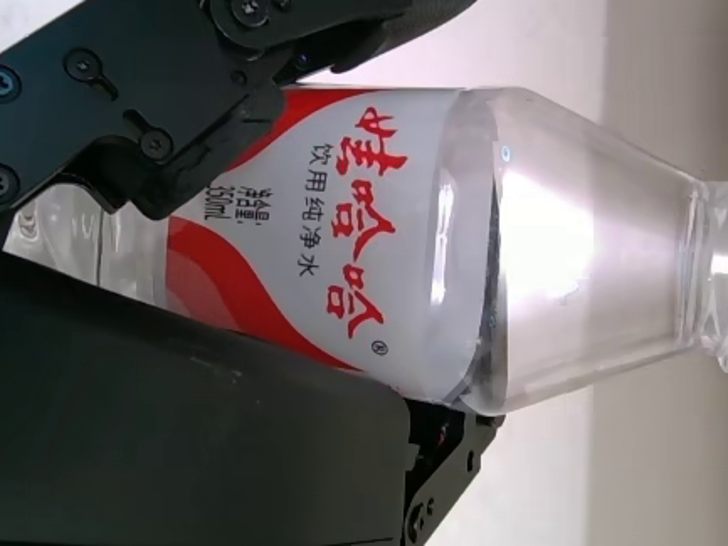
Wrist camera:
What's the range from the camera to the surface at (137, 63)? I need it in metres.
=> 0.074 m
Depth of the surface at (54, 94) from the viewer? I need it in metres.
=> 0.069 m
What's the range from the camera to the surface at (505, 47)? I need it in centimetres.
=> 51.5 cm
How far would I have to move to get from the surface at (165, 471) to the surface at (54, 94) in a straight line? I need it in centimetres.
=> 4.0 cm
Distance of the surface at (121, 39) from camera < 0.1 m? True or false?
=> true
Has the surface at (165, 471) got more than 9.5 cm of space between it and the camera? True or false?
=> false
